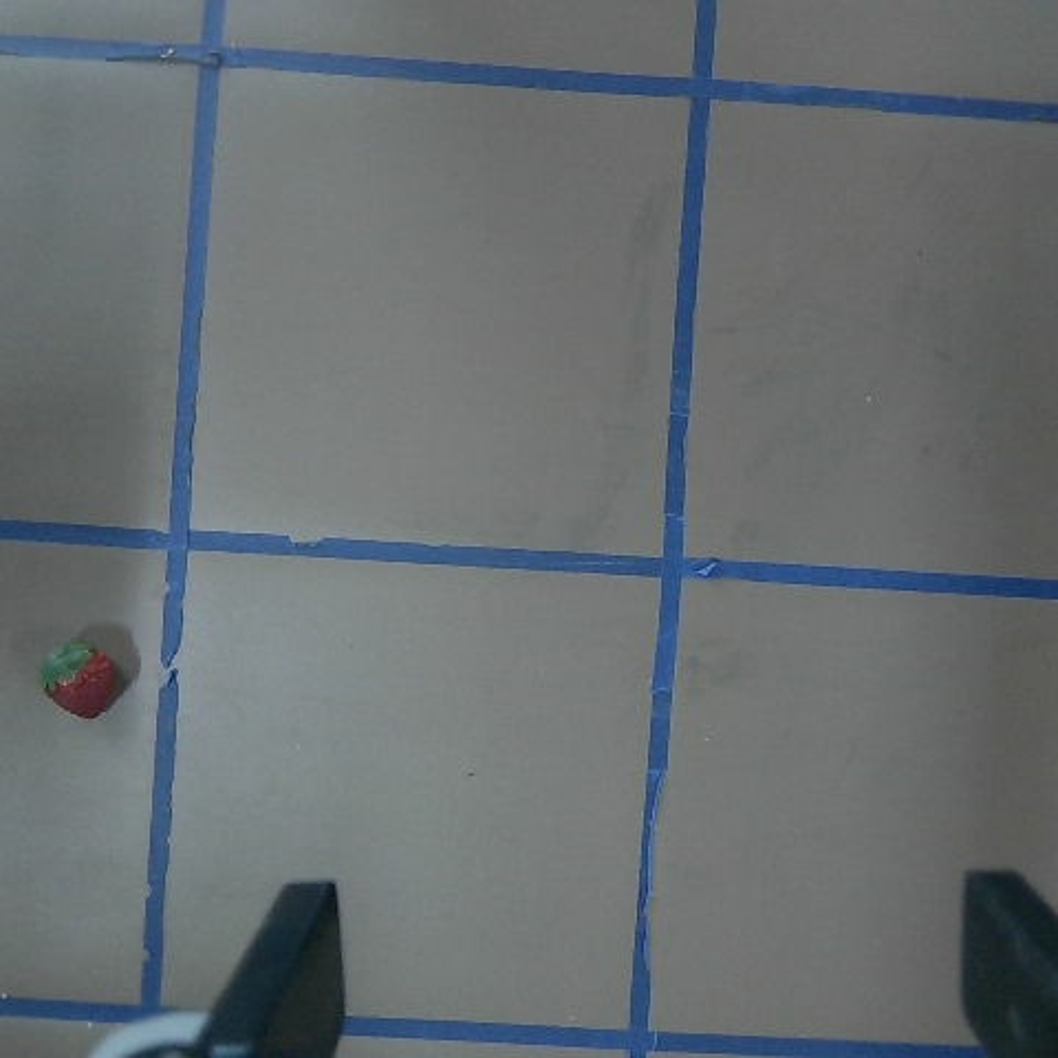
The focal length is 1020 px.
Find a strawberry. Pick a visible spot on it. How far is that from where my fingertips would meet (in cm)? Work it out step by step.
Where the fingertips would meet: pixel (644, 901), depth ≈ 16.0 cm
Strawberry: pixel (82, 677), depth ≈ 47.3 cm
Forward = object depth - fingertip depth = 47.3 - 16.0 = 31.3 cm
Right of the fingertips ≈ -23.6 cm
Down from the fingertips ≈ 0.9 cm
Distance = √(forward² + right² + down²) = √(31.3² + (-23.6)² + 0.9²) = 39.2 cm
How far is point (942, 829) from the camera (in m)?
0.511
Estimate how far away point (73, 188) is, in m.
0.502
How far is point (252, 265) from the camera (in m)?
0.504
